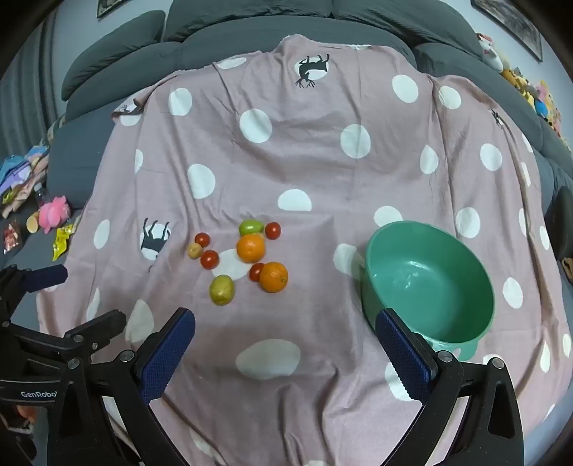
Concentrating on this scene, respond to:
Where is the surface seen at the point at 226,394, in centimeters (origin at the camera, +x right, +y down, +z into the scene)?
(-6.2, 15.6, 18.8)

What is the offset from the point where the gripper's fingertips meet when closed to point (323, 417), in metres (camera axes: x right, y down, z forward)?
(0.035, 0.130, 0.035)

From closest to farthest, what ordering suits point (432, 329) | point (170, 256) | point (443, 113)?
point (432, 329)
point (170, 256)
point (443, 113)

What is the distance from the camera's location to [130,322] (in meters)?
0.225

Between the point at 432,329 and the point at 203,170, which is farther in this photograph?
the point at 203,170

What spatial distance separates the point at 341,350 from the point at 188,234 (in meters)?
0.311

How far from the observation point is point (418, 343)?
7.0 centimetres

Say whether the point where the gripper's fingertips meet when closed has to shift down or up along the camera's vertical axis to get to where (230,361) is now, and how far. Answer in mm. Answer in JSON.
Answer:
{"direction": "down", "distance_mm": 86}

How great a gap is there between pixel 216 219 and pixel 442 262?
40.9 cm

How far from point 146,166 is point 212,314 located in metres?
0.328

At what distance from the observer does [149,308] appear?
257mm

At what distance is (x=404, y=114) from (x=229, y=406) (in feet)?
1.839

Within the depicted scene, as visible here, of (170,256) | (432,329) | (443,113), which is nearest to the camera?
(432,329)

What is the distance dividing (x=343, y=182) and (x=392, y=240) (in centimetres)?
17.7

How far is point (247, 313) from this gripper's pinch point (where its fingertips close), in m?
0.170

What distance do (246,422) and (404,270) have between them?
316 mm

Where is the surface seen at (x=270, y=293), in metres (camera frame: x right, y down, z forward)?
(-0.020, 0.068, 0.305)

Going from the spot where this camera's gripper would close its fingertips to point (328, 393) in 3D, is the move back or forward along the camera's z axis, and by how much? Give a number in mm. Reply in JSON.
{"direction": "forward", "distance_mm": 49}

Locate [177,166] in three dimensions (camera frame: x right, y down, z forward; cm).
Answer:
(-21.8, -16.0, 38.9)

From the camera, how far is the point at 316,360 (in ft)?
0.655

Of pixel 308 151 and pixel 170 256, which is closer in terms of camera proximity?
pixel 170 256

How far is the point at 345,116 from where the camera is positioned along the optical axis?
1.187ft

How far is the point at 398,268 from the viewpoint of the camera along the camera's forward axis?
12.75 inches

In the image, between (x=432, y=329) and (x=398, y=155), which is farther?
(x=398, y=155)

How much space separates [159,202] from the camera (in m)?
0.372

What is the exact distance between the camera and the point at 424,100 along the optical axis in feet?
1.103

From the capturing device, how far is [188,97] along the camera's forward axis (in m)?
0.360
